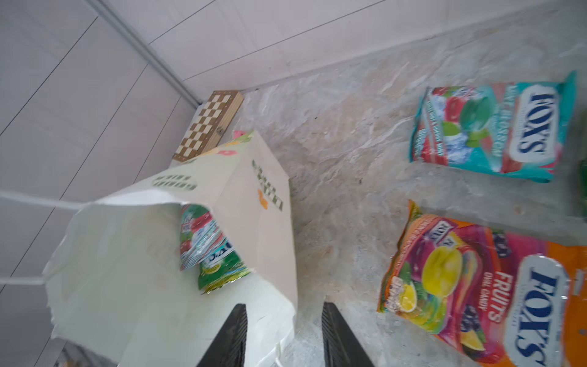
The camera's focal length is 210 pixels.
Query: If a robot that mixes up left and right were told to grab the one on the right in this view, which of the teal packet at pixel (494, 129) or the dark green packet at pixel (223, 268) would it grab?
Result: the dark green packet
Query: Looking through the wrist camera, on which side of the gripper would you find the teal packet at pixel (494, 129): right or left?
Result: right
Query: When handing tools across in bottom-to-top image order, which of the teal packet at pixel (494, 129) or the dark green packet at pixel (223, 268) passes over first?
Result: the dark green packet
